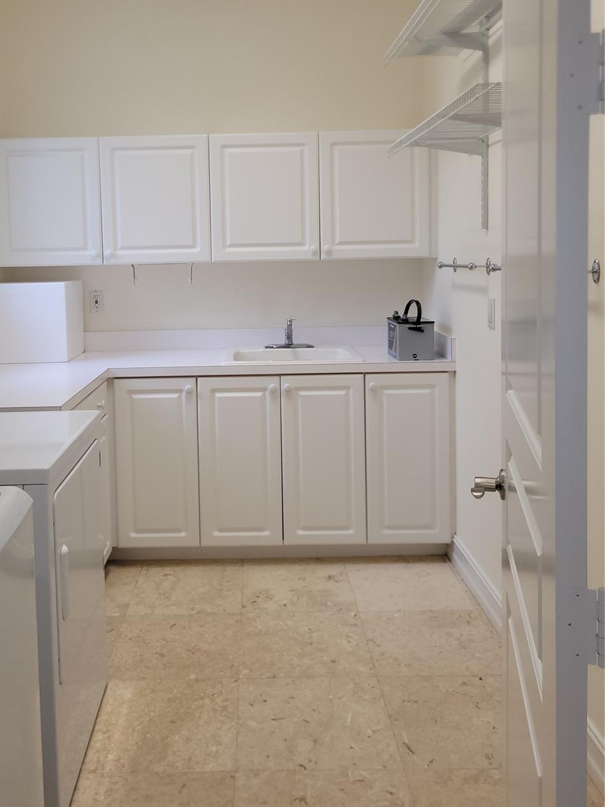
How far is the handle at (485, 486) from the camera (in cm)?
159.0
